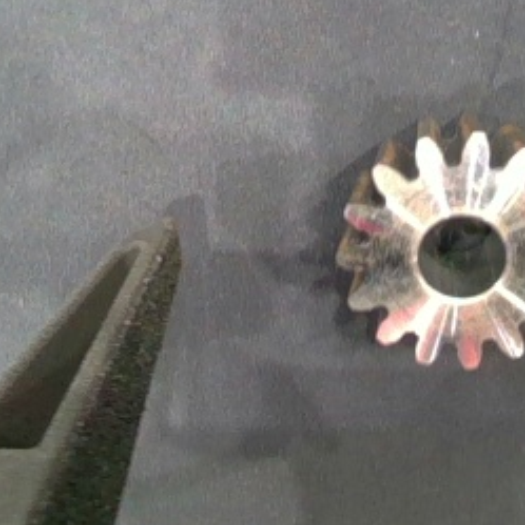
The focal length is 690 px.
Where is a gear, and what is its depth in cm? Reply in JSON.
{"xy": [467, 277], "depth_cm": 12.1}
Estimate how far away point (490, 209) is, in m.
0.113
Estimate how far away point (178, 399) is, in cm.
16.1
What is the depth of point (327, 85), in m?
0.131
